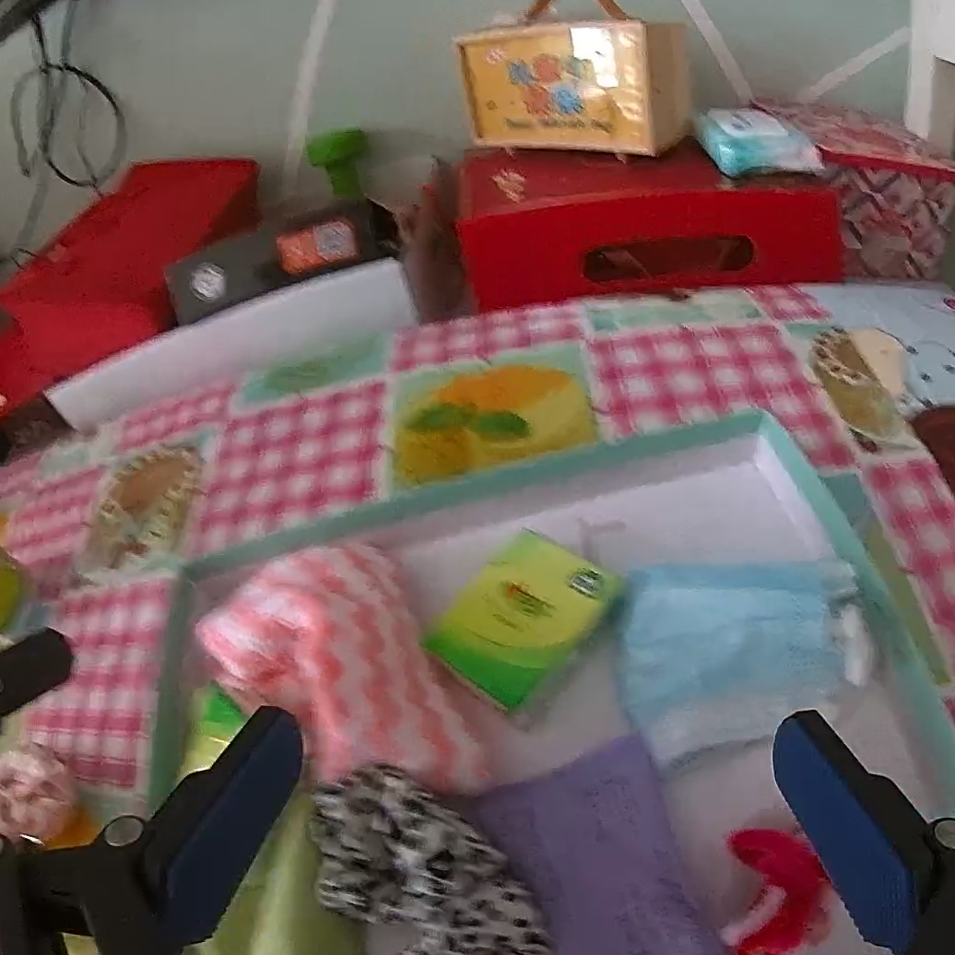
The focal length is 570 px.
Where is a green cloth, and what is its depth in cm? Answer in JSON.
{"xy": [284, 937], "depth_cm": 14.1}
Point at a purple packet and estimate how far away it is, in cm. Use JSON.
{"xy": [615, 890], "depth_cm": 14.8}
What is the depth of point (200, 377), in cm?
41.5
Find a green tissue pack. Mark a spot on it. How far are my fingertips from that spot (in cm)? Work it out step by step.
Where the fingertips would meet: at (537, 700), depth ≈ 12.9 cm
Green tissue pack: at (524, 615), depth ≈ 20.0 cm
Forward = object depth - fingertip depth = 20.0 - 12.9 = 7.1 cm
Right of the fingertips ≈ -0.4 cm
Down from the fingertips ≈ -1.1 cm
Total distance = √(forward² + right² + down²) = √(7.1² + (-0.4)² + (-1.1)²) = 7.2 cm
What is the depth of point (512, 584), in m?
0.21
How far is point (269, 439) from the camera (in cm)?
32.3
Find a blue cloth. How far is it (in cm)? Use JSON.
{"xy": [725, 650], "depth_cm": 17.7}
